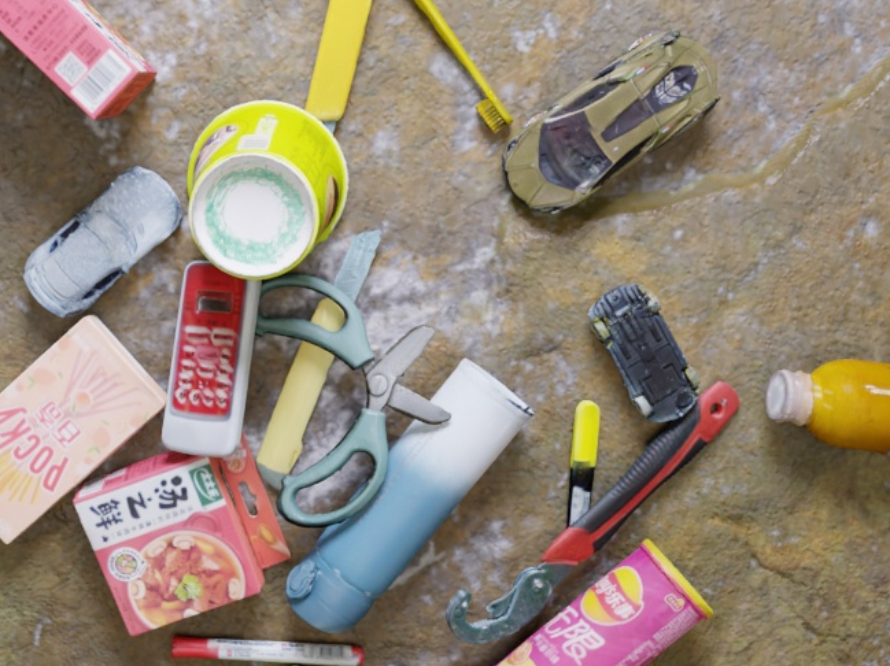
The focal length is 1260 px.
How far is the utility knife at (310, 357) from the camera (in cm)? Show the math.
Edge pixels: (363, 231), (266, 484)
Actual size parallel to the image plane: about 19.3 cm
Size in pixels = sqrt((363 - 266)^2 + (484 - 231)^2) = 271 px
Distance from the camera = focal length * actual size / size in pixels = 1260 * 19.3 / 271 = 89.7 cm
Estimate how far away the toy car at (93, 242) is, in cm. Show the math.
Edge pixels: (36, 301), (167, 183)
Actual size parallel to the image plane: about 12.2 cm
Size in pixels = sqrt((167 - 36)^2 + (301 - 183)^2) = 176 px
Distance from the camera = focal length * actual size / size in pixels = 1260 * 12.2 / 176 = 87.3 cm
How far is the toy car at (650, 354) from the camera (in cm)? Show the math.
Edge pixels: (611, 289), (681, 418)
Actual size parallel to the image plane: about 10.5 cm
Size in pixels = sqrt((681 - 611)^2 + (418 - 289)^2) = 147 px
Distance from the camera = focal length * actual size / size in pixels = 1260 * 10.5 / 147 = 90.0 cm
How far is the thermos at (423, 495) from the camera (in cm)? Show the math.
Edge pixels: (501, 381), (304, 620)
Actual size parallel to the image plane: about 22.3 cm
Size in pixels = sqrt((501 - 304)^2 + (620 - 381)^2) = 310 px
Distance from the camera = focal length * actual size / size in pixels = 1260 * 22.3 / 310 = 90.6 cm
